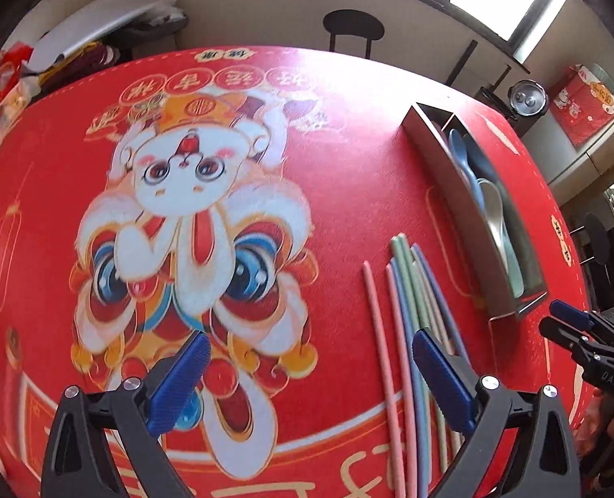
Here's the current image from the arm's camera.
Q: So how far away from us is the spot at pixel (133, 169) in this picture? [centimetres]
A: 19.1 cm
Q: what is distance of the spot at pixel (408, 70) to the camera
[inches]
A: 39.0 in
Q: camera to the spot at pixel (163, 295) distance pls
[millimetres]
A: 155 mm
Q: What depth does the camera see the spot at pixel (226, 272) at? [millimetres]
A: 172 mm
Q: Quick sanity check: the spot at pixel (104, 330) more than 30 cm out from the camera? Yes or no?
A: No
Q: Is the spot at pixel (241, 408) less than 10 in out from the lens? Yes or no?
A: Yes
